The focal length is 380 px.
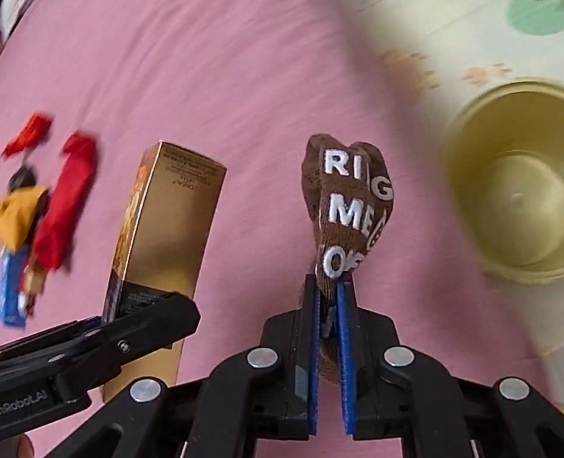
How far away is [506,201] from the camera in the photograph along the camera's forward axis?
631mm

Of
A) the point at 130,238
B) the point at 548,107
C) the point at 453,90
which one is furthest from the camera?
the point at 453,90

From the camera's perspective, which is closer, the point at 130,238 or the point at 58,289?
the point at 130,238

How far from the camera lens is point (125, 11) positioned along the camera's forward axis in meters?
0.505

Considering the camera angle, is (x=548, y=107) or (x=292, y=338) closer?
(x=292, y=338)

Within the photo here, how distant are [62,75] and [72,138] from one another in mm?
262

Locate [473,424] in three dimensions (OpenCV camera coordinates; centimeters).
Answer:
(4.0, 4.5, 6.7)

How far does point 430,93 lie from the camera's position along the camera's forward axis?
29.13 inches

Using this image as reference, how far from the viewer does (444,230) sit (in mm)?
246

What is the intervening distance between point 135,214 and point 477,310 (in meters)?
0.216

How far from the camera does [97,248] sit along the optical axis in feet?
1.373

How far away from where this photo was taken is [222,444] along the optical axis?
0.058 metres

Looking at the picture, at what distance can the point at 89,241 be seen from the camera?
1.413ft

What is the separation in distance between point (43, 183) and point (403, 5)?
2.976 ft

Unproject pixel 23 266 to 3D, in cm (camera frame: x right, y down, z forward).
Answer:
(-43.9, 7.5, 52.2)

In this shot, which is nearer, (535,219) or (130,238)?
(130,238)

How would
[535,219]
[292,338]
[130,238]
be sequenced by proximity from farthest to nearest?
[535,219] > [130,238] > [292,338]

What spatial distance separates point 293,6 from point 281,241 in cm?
24.5

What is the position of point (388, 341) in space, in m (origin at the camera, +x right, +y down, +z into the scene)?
(0.027, 0.030, 0.091)

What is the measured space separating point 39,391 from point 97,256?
0.349m

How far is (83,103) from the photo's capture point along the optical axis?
1.668 ft

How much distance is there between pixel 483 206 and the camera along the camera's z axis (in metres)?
0.652

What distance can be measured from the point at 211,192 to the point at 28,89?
0.864 meters
